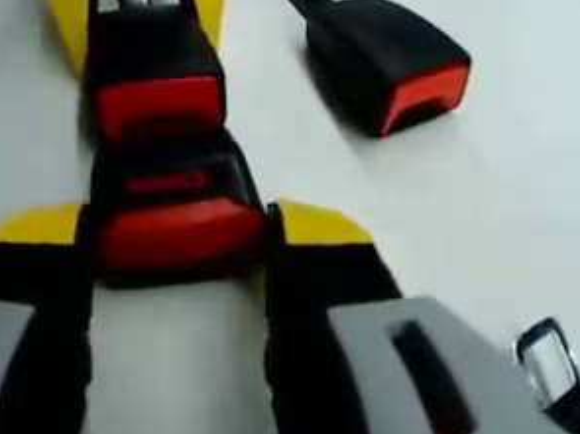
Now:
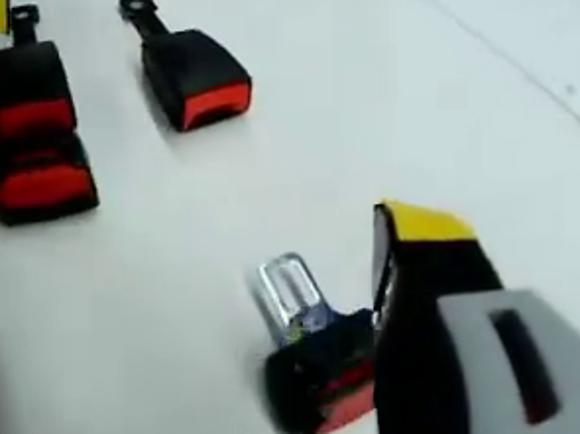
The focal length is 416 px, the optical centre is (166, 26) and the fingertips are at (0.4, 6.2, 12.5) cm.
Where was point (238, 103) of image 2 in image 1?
[452, 93]
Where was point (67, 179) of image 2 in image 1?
[227, 218]
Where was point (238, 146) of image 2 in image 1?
[453, 156]
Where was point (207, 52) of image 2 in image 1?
[402, 23]
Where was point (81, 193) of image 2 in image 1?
[247, 241]
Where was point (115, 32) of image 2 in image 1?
[260, 2]
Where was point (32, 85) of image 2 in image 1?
[158, 58]
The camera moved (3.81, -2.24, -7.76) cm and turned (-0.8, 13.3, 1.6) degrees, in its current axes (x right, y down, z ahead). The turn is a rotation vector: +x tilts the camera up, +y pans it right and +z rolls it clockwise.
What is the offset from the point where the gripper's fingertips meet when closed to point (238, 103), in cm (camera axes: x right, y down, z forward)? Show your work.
Match in image 1: (452, 93)
Lens distortion: too large to triangulate
Estimated depth: about 23.8 cm
Right of the camera = (x - centre x) * depth / focal length = (238 - 166) * 23.8 / 416 = 4.1 cm
Down from the camera = (y - centre y) * depth / focal length = (103 - 26) * 23.8 / 416 = 4.4 cm
From the fingertips = (right, down, depth) - fingertips = (4.1, 4.4, 23.8) - (0.4, 6.2, 12.5) = (3.7, -1.8, 11.3) cm
Would the fingertips close on that exact spot? no
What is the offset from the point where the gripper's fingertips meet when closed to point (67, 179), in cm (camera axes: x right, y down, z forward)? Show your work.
Match in image 1: (227, 218)
Lens distortion: too large to triangulate
Estimated depth: about 17.7 cm
Right of the camera: about -4.5 cm
Down from the camera: about 7.0 cm
From the fingertips = (right, down, depth) - fingertips = (-4.5, 7.0, 17.7) - (0.4, 6.2, 12.5) = (-4.9, 0.8, 5.2) cm
Would the fingertips close on that exact spot? no
